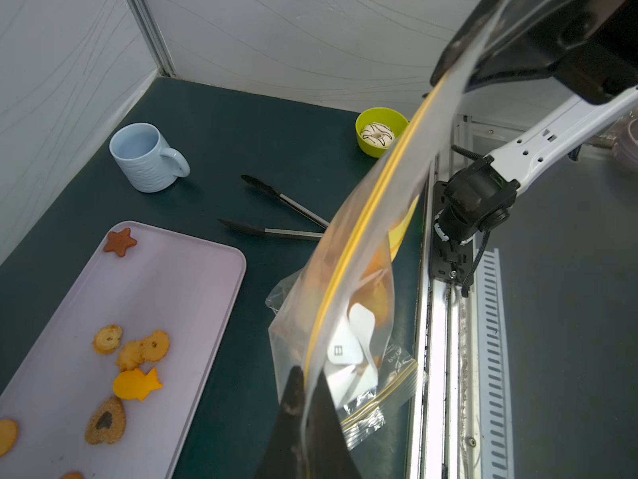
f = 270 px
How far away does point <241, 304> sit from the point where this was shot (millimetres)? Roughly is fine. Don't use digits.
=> four hundred thirty-five millimetres
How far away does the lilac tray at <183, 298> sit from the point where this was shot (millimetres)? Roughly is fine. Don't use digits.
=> four hundred thirty-three millimetres
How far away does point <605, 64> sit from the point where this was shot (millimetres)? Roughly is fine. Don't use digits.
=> one hundred twenty-eight millimetres
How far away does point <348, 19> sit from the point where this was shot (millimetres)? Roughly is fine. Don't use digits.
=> five hundred thirty-one millimetres
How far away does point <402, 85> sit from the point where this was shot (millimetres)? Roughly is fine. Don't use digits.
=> six hundred nine millimetres
